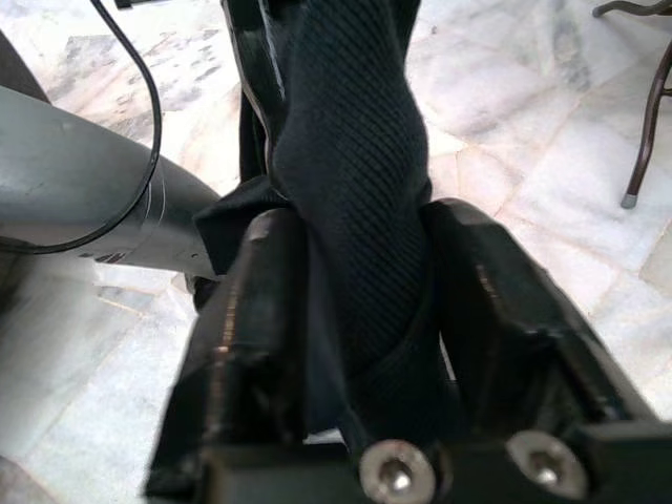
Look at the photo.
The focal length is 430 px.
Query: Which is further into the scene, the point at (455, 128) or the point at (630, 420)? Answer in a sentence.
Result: The point at (455, 128), it's more distant.
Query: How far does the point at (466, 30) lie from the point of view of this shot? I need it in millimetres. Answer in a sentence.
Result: The depth is 1132 millimeters.
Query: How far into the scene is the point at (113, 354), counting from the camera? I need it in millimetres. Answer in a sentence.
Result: Its depth is about 865 millimeters.
